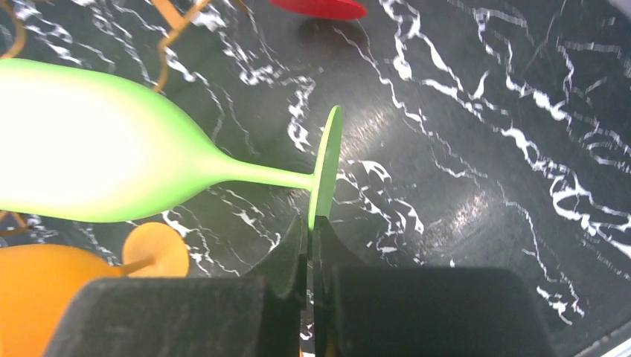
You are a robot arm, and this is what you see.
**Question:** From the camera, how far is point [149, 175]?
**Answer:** 14.3 centimeters

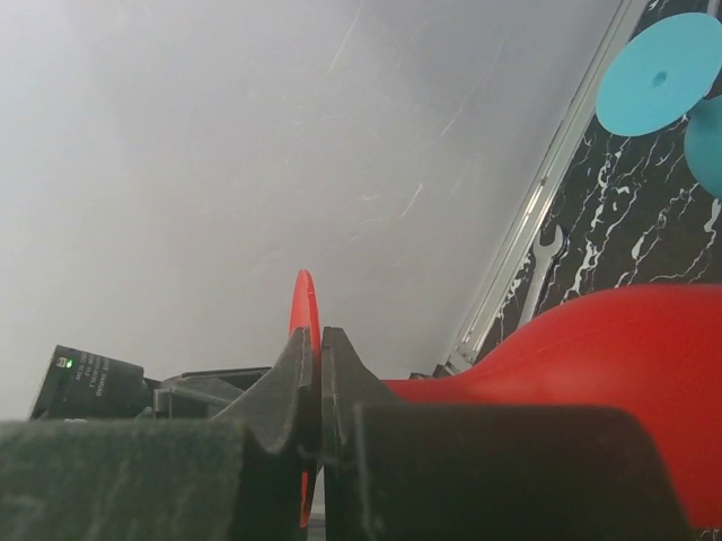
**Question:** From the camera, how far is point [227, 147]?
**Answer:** 59.7 centimeters

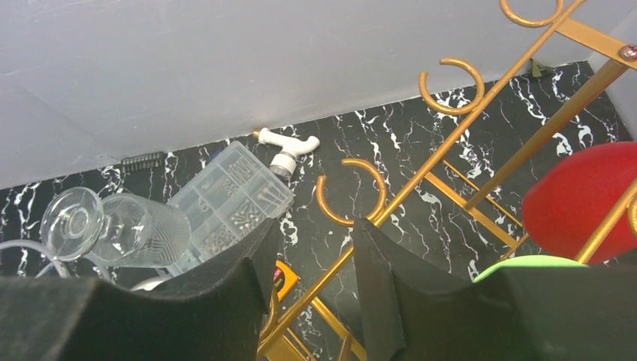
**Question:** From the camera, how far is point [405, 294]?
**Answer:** 7.1 centimeters

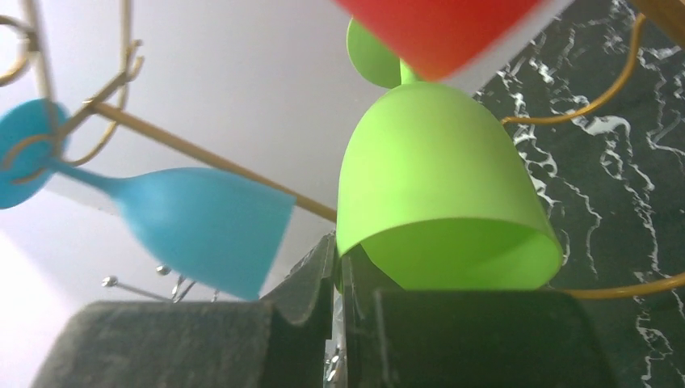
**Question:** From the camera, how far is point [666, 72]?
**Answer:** 23.2 centimeters

